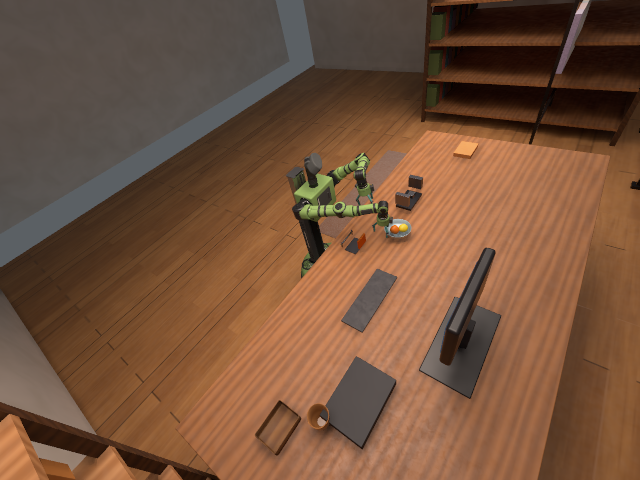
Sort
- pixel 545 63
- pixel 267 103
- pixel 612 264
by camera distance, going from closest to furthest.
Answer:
pixel 612 264 < pixel 545 63 < pixel 267 103

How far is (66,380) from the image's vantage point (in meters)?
2.795

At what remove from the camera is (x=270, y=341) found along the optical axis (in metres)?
1.748

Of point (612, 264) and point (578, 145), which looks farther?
point (578, 145)

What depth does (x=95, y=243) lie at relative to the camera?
4177 millimetres

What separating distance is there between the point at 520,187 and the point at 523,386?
144.8cm

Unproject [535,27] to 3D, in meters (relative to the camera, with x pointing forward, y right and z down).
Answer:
(3.727, 2.607, -2.571)

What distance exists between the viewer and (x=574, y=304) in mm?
1578

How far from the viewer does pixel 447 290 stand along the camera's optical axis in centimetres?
176.5

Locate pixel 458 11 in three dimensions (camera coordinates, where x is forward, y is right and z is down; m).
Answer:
(4.120, 1.852, -3.056)

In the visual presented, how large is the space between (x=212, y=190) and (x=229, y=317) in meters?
2.303

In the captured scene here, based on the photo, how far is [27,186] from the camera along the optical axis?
489.3 centimetres

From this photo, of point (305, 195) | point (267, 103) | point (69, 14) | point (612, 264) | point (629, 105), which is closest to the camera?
point (305, 195)

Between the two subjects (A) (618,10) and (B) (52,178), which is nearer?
(A) (618,10)

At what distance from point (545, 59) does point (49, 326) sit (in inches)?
266.21

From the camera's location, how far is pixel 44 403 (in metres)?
2.212

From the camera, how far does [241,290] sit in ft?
10.318

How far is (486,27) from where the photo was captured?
4.052 meters

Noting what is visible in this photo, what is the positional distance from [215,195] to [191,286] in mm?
1619

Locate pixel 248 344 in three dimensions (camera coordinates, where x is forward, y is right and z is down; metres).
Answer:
(1.761, -0.409, 0.597)

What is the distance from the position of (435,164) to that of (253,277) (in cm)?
206.6

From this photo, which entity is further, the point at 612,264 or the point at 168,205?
the point at 168,205

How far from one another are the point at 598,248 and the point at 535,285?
1.663 metres
